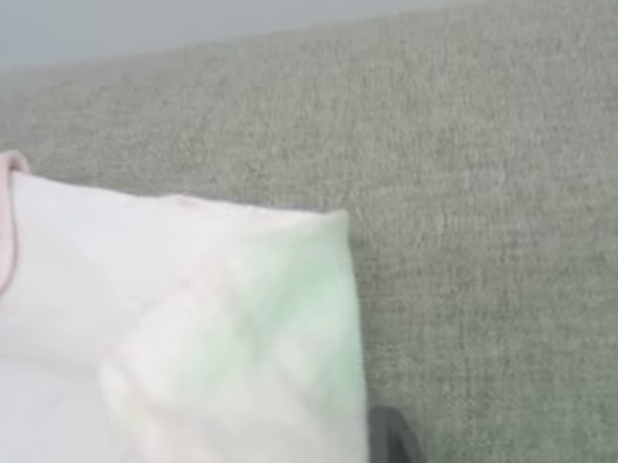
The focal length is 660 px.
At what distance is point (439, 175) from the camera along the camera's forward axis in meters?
0.148

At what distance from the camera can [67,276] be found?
0.421ft

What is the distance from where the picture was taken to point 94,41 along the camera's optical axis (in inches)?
15.54

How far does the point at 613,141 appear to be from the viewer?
0.144 m

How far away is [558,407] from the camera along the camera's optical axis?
10.4 centimetres

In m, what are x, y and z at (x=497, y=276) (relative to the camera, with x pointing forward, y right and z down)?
(0.126, 0.036, 0.008)

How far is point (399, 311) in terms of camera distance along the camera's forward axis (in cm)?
12.4

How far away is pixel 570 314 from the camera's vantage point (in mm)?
116

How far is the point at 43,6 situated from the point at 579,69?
30.7cm

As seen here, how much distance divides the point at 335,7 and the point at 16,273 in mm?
280

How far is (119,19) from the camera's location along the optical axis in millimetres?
386

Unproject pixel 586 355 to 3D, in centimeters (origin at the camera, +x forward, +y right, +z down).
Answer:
(11.0, 4.8, 2.1)

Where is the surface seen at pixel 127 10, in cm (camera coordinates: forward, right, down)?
(38.1, -9.3, -11.3)

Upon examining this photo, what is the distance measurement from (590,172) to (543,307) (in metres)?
0.036

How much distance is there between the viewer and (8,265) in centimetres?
13.1
